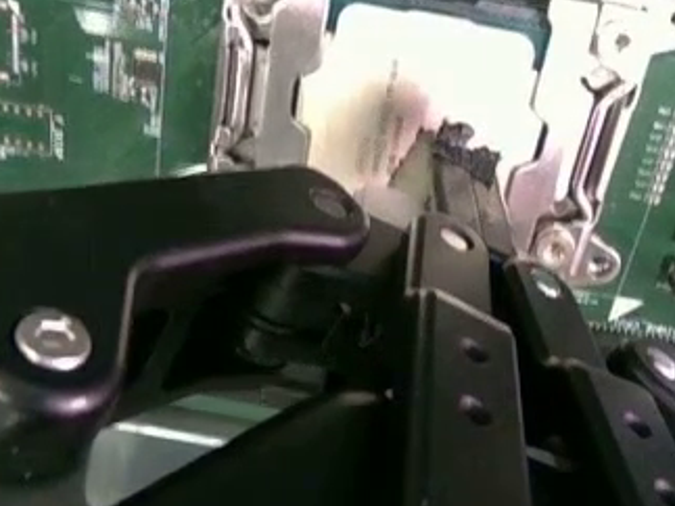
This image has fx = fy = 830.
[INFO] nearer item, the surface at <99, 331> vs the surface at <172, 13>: surface at <99, 331>
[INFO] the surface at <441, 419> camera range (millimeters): 79
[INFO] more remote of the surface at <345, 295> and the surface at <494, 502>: surface at <345, 295>
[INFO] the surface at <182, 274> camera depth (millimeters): 92
